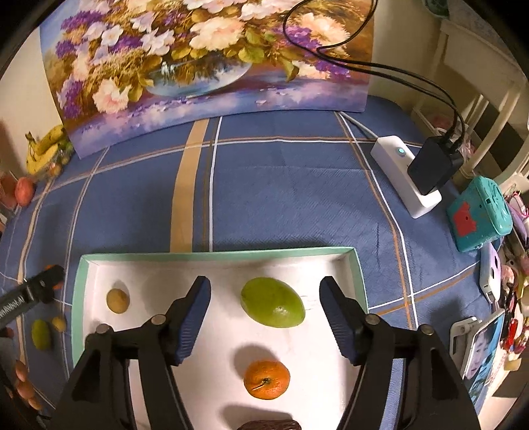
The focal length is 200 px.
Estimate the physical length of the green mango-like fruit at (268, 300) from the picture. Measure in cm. 5.2 cm, roughly.
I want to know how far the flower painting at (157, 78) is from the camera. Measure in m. Its depth is about 0.216 m.
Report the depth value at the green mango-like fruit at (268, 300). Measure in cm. I'd say 13.9 cm.
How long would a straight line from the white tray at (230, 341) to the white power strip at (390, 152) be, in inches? Roughly 11.0 in.
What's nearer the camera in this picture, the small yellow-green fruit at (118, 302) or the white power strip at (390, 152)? Should be the small yellow-green fruit.
